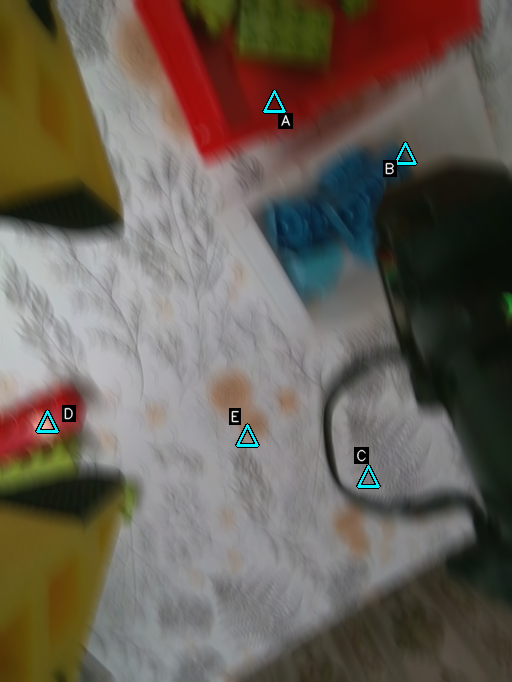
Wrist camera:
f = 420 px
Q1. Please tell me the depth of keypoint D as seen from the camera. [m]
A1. 0.302 m.

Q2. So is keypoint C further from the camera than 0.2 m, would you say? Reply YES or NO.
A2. YES.

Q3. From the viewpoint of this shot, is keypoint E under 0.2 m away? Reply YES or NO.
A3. NO.

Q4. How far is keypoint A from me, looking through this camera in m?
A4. 0.297 m.

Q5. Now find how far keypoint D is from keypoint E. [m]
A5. 0.172 m.

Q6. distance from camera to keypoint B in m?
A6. 0.335 m.

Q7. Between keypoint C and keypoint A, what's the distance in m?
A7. 0.367 m.

